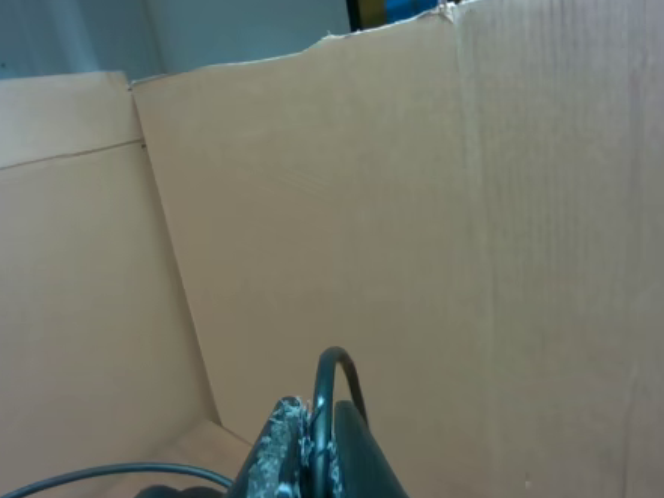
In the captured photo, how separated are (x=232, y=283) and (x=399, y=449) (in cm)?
39.2

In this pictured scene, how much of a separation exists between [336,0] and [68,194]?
211.0cm

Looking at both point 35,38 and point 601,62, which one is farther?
point 35,38

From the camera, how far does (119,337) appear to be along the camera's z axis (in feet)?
3.29

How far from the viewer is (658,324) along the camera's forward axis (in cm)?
41.4

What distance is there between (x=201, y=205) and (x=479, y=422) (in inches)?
22.09

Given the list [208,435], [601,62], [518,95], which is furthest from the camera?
[208,435]

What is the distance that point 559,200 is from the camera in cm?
43.3

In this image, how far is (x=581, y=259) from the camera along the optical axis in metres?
0.44

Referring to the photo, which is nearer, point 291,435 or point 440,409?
point 291,435

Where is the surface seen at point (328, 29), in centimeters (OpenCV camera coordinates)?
(-1.6, -119.3, 263.0)

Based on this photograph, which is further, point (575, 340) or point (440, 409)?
point (440, 409)

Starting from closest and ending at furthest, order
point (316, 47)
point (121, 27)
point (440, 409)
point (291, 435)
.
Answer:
1. point (291, 435)
2. point (316, 47)
3. point (440, 409)
4. point (121, 27)

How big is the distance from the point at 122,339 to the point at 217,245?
0.33 metres

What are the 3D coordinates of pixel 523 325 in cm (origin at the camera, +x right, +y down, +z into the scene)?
(19.7, 7.9, 50.3)

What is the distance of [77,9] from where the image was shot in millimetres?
2859

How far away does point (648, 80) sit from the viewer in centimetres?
35.8

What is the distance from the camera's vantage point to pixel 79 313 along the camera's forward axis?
0.93m

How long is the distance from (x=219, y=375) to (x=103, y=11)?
285.1cm

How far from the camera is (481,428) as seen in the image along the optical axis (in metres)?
0.59

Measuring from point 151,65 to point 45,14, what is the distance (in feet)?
2.17

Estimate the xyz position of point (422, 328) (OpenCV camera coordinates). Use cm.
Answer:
(11.1, 9.7, 60.0)

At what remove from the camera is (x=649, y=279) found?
0.41 meters
